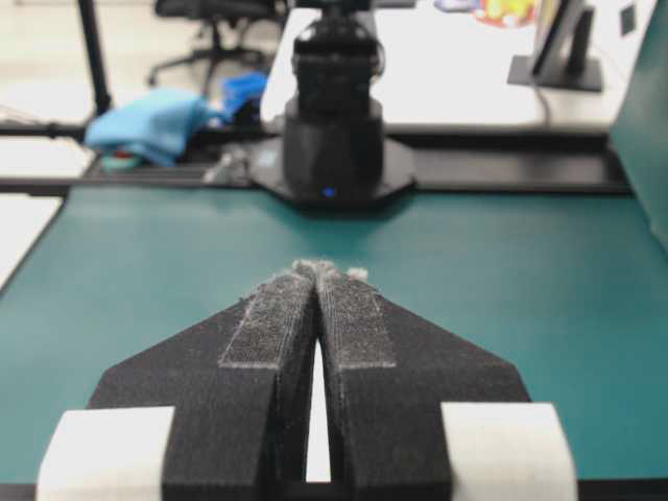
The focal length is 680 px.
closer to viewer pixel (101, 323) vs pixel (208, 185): pixel (101, 323)
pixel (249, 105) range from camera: 37 in
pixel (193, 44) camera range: 135 in
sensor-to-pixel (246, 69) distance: 121 in
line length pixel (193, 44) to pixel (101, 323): 121 in
